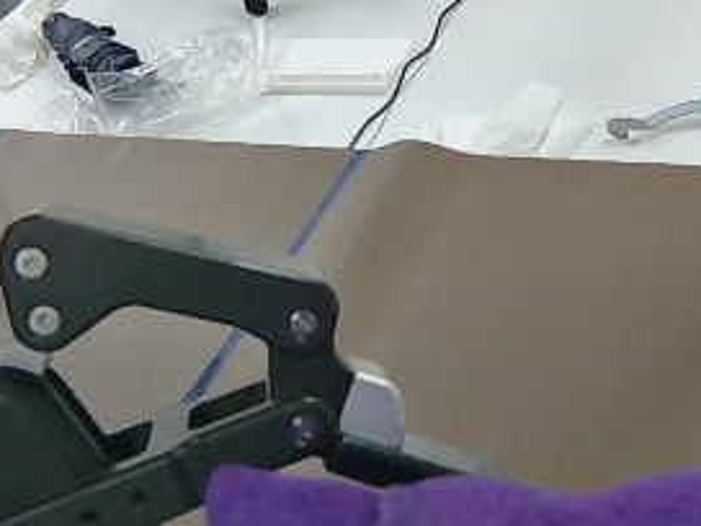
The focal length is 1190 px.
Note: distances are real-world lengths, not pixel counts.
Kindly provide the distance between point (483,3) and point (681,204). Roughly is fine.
Approximately 51 cm.
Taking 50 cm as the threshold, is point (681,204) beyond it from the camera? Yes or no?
Yes.
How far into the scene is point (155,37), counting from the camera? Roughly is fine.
Roughly 135 cm.
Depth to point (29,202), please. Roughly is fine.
Close to 100 cm.
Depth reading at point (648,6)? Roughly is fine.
About 105 cm from the camera.
